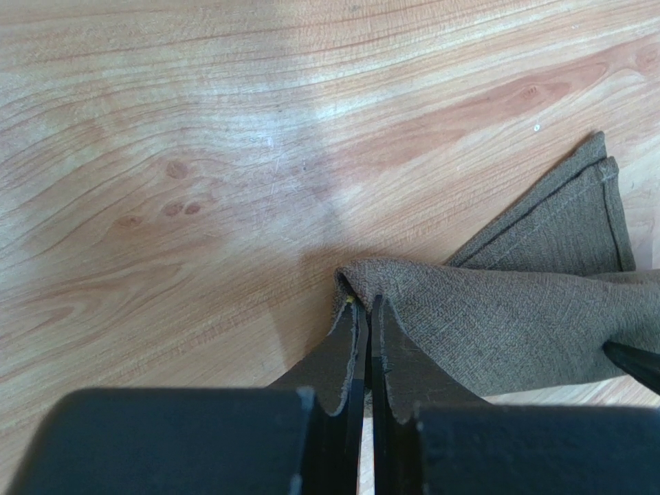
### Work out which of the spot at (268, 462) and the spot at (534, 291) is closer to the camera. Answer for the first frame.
That would be the spot at (268, 462).

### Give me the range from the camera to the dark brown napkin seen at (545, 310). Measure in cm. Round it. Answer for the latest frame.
Around 18 cm.

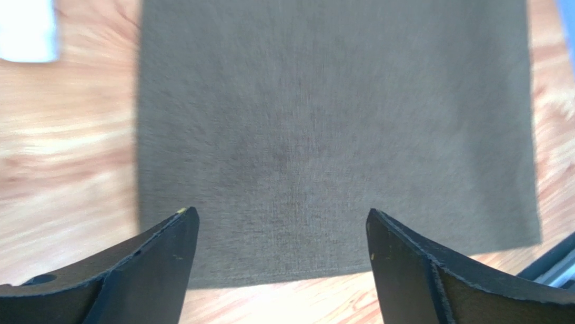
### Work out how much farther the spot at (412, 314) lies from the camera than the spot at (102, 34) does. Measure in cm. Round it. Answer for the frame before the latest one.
The spot at (412, 314) is farther by 5 cm.

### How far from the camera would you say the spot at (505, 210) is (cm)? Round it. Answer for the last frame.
42 cm, roughly.

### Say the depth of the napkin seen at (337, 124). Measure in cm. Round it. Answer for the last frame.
The camera is 33 cm from the napkin seen at (337, 124).

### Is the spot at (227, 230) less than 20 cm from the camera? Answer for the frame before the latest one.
Yes

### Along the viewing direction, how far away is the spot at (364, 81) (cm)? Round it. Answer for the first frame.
The spot at (364, 81) sits about 14 cm away.

